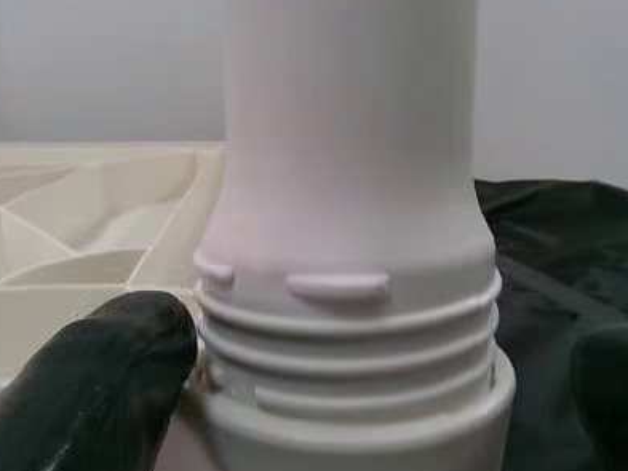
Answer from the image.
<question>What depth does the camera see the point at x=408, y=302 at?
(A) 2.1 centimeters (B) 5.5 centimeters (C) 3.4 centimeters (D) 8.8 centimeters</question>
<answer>D</answer>
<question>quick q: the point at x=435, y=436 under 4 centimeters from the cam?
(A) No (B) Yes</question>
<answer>A</answer>
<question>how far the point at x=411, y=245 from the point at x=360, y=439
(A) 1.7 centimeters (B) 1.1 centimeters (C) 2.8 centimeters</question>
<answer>C</answer>
